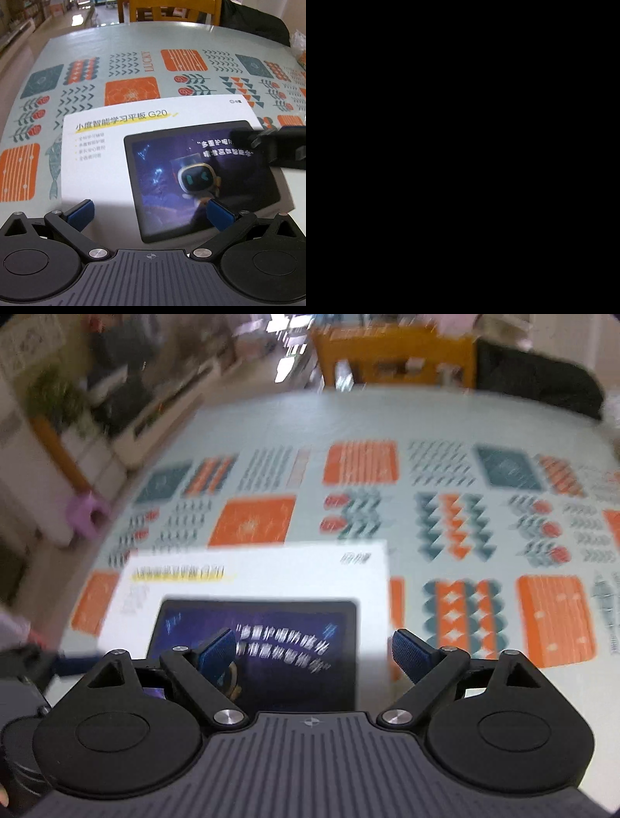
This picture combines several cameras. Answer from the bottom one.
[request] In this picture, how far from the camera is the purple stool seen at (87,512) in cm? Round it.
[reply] 164 cm
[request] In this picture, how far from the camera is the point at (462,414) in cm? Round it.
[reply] 44 cm
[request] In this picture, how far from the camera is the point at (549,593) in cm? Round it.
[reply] 23 cm
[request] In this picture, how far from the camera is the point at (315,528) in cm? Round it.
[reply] 33 cm
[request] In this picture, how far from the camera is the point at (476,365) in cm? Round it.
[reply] 51 cm
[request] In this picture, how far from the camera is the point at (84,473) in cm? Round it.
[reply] 160 cm
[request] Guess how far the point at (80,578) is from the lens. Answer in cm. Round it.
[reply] 149 cm
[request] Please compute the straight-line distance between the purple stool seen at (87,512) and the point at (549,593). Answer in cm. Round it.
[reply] 245 cm
